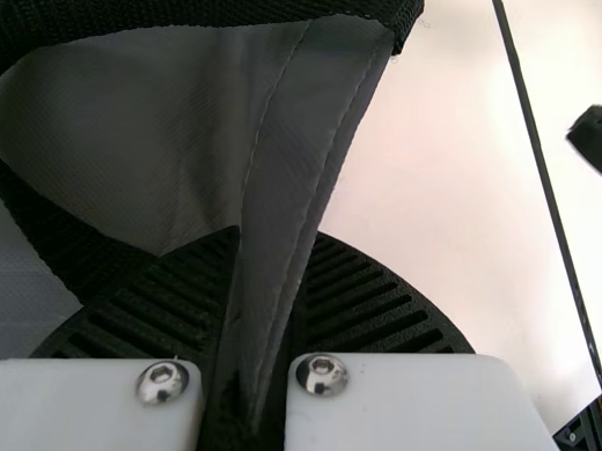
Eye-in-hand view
Estimate the camera's range to the spot at (206, 177). (in meters)
about 0.244 m
i need the depth for the spot at (550, 167)
(in meters)
about 0.530 m
How far away from the viewer does the spot at (507, 331) sit, in meters?
about 0.469 m
Estimate how far from the lens the spot at (126, 209) is. (in meters)
about 0.226 m
how far between the spot at (442, 152) and the spot at (571, 157)
(in meters)
about 0.226 m
Say whether the spot at (1, 325) is located less than 0.5 m from the camera that shot this.
yep
